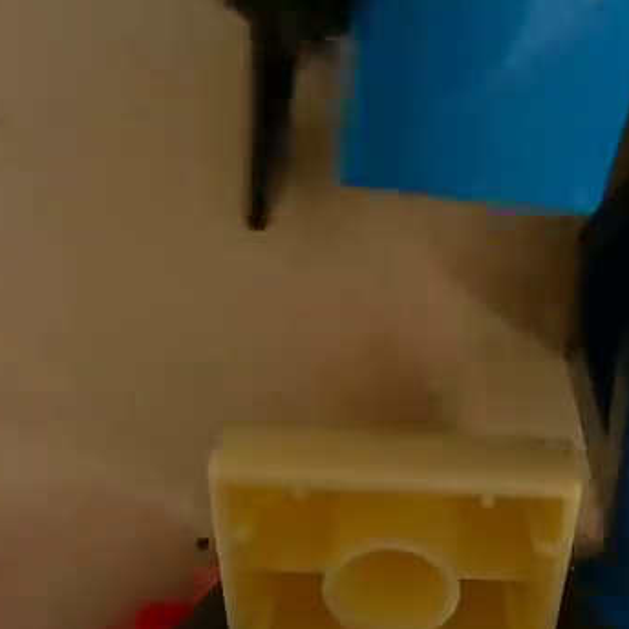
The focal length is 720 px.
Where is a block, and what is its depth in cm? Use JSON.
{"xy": [395, 562], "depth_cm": 7.0}
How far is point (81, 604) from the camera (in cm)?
12.6
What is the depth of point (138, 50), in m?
0.080
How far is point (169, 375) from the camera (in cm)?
10.2
